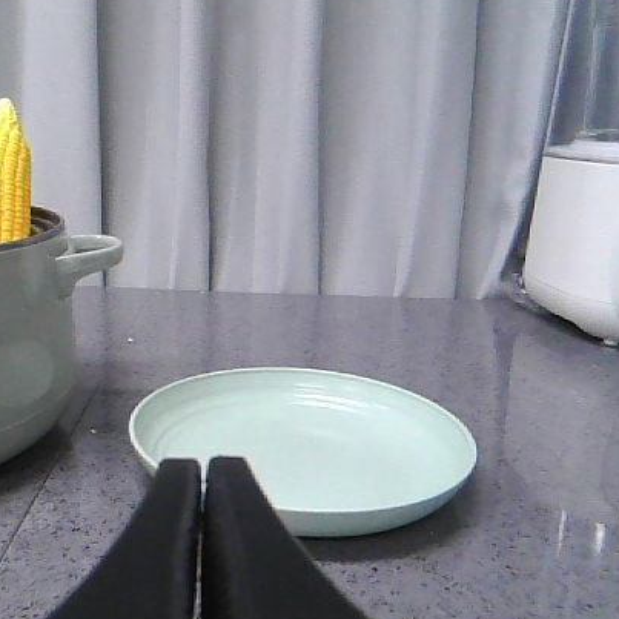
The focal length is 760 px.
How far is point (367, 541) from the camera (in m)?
0.377
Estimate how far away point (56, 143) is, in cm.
84.8
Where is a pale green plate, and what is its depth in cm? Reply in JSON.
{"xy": [350, 455], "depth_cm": 45.0}
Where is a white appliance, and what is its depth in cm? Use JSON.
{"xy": [610, 261], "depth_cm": 66.7}
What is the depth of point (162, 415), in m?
0.481
